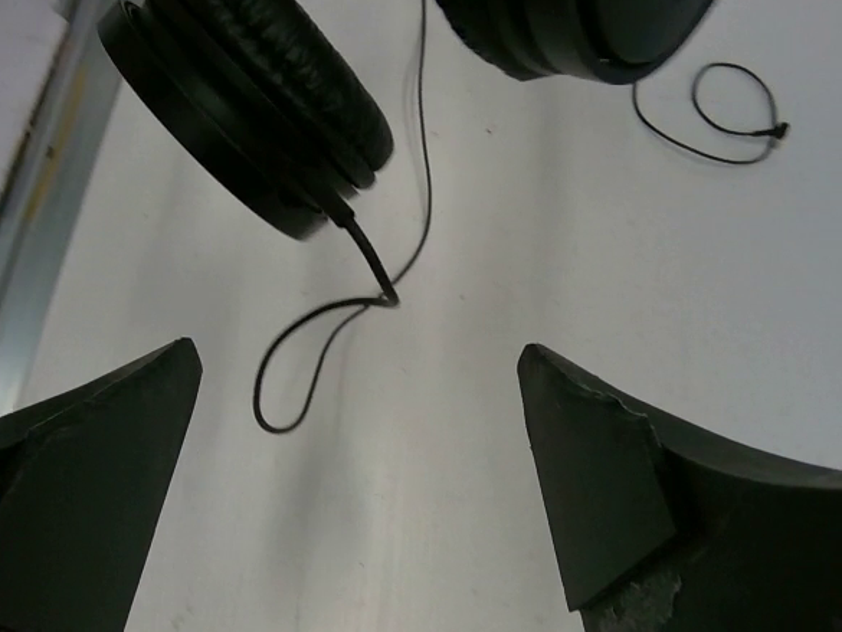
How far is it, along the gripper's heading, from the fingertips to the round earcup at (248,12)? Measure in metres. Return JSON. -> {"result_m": 0.035}
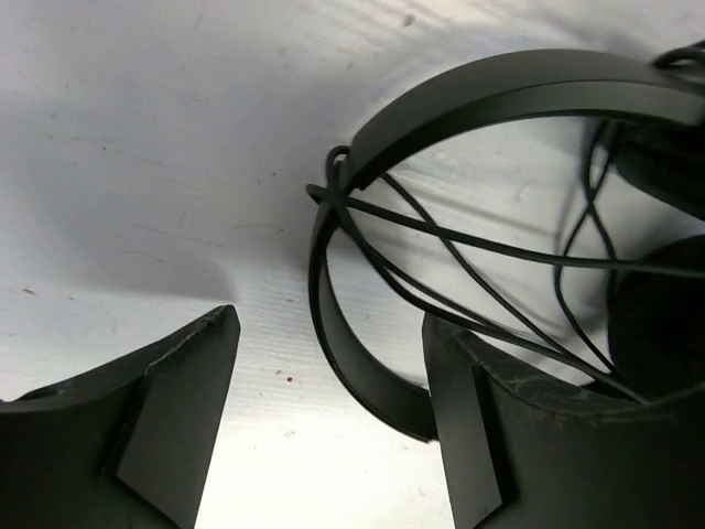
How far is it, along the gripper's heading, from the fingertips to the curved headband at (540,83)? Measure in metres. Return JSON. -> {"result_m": 0.014}
